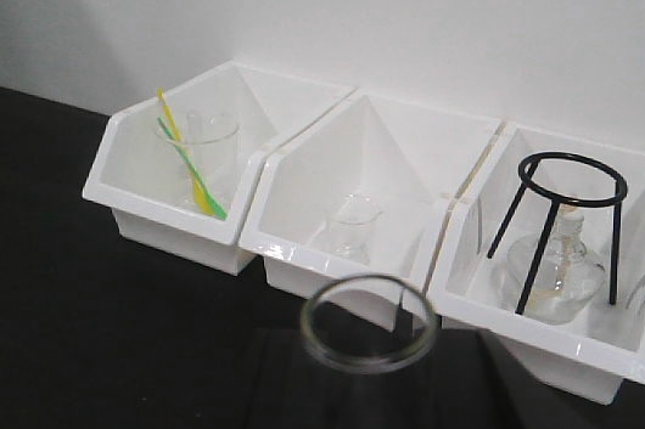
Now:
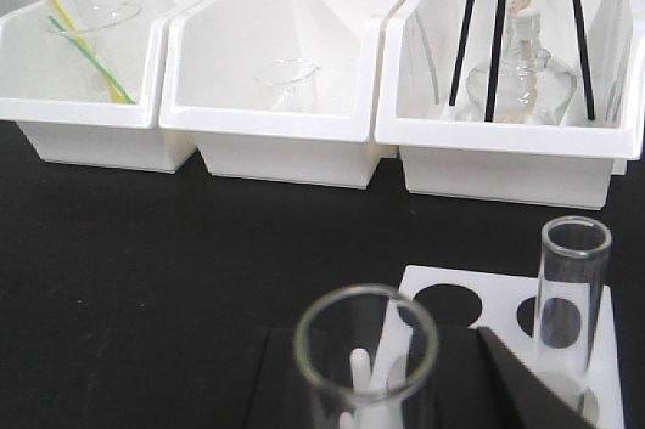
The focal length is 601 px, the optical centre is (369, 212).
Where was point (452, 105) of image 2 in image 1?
[490, 257]
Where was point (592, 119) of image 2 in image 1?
[612, 304]
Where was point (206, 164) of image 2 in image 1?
[266, 275]
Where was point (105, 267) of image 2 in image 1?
[169, 367]
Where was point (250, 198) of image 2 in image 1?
hidden
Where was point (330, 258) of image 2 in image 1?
hidden
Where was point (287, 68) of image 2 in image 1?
[353, 202]
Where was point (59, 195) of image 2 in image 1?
[134, 278]
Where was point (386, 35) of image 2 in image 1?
[451, 217]
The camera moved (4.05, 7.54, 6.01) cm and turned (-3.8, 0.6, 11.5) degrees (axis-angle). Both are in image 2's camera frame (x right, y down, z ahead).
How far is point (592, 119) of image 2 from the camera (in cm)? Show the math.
In image 1: (612, 304)
Lens distortion: small
With the camera's turn undone = (612, 304) rotated by (3.8, -0.6, -11.5) degrees = (613, 215)
Disparity in y = 215 − 119 = 96 px
Pixels from centre = 215 − 212 = 3 px
Depth = (focal length × move down − pixels from centre × move ahead) / disparity = (601 × 7.54 − 3 × 6.01) / 96 = (4531.54 − 18.03) / 96 = 4513.51 / 96 = 47.0 cm
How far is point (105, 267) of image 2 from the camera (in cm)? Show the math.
In image 1: (169, 367)
Lens distortion: small
With the camera's turn undone = (169, 367) rotated by (3.8, -0.6, -11.5) degrees = (196, 362)
Disparity in y = 362 − 267 = 95 px
Pixels from centre = 362 − 212 = 150 px
Depth = (focal length × move down − pixels from centre × move ahead) / disparity = (601 × 7.54 − 150 × 6.01) / 95 = (4531.54 − 901.5) / 95 = 3630.04 / 95 = 38.2 cm
